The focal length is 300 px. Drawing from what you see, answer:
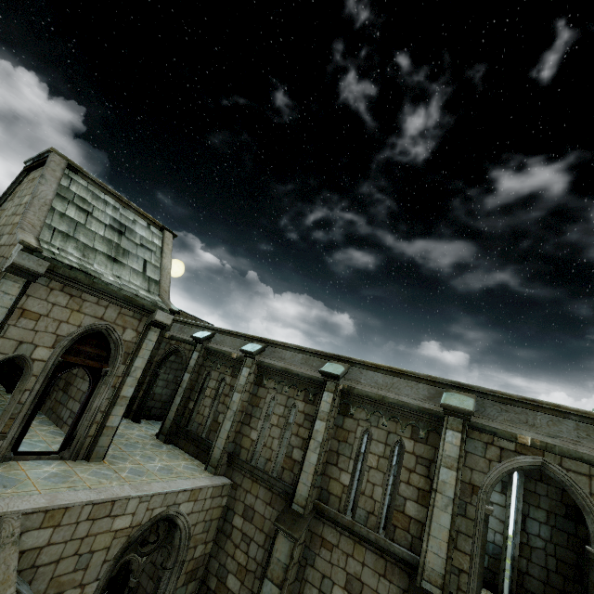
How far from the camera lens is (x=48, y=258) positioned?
718 centimetres

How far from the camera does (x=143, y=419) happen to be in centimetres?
1497

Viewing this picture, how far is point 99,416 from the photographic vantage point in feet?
29.1

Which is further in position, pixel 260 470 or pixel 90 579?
pixel 260 470

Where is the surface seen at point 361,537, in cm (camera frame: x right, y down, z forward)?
(175, 654, 807)

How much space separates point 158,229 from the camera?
12.1 meters

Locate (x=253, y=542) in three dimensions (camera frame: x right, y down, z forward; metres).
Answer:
(-1.37, 7.80, 9.44)

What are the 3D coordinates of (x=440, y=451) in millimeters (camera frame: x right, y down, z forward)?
(3727, 4016, 7719)

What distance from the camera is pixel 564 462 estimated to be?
670 cm

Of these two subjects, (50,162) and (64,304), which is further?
(50,162)

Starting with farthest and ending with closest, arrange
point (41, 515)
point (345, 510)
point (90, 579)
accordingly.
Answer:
point (345, 510)
point (90, 579)
point (41, 515)

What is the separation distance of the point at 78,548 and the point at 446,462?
29.1ft

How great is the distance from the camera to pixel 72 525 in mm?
6496

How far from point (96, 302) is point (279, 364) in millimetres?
6372

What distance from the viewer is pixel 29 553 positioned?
5.89 meters

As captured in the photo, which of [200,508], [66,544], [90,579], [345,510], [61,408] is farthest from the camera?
[61,408]

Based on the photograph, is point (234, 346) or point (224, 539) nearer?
point (224, 539)

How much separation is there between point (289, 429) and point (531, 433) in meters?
7.05

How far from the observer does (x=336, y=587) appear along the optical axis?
7.96 metres

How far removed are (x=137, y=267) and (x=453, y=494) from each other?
37.3 ft

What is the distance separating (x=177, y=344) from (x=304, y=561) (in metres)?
10.2

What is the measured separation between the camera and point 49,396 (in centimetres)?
1156

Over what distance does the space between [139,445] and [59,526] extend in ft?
17.0
